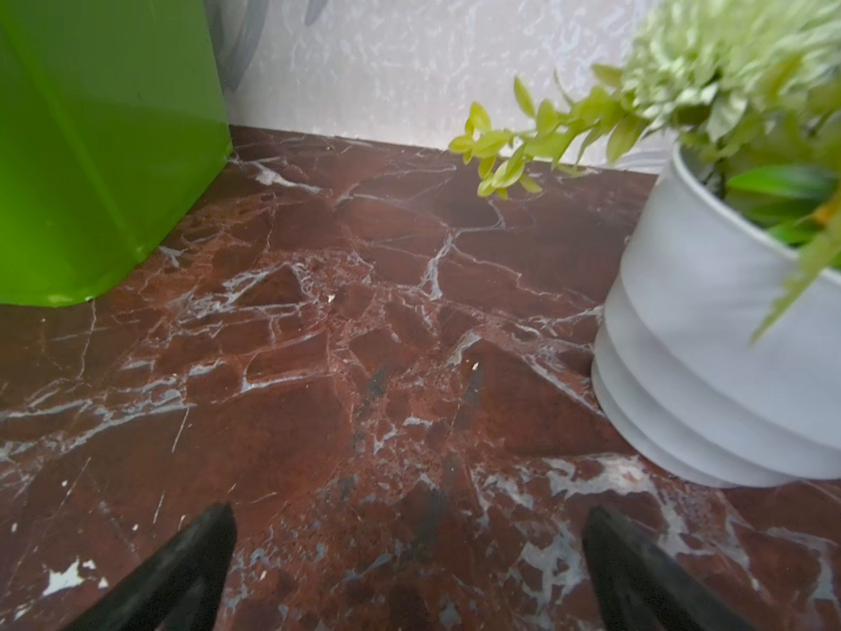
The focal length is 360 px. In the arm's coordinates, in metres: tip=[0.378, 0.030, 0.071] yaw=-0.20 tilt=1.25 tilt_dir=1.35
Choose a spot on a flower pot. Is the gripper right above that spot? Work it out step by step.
Flower pot: pixel (804, 404)
Spot straight below the gripper: (392, 577)
Error right in the image ≈ 0.120 m
Error up in the image ≈ 0.025 m
Image right, in the arm's axes = (cos(yaw), sin(yaw)) = (cos(-0.20), sin(-0.20)) = (0.980, -0.199)
Image up, in the arm's axes = (-sin(yaw), cos(yaw)) = (0.199, 0.980)
Move = error right × image right + error up × image up = 0.120 × (0.980, -0.199) + 0.025 × (0.199, 0.980) = (0.123, 0.001) m
Target = tip + move = (0.378, 0.030) + (0.123, 0.001) = (0.501, 0.031) m
Length of the move = √(0.123² + 0.001²) = 0.123 m
Lined up (within 0.02 m)? 0.123 ≥ 0.02, so no
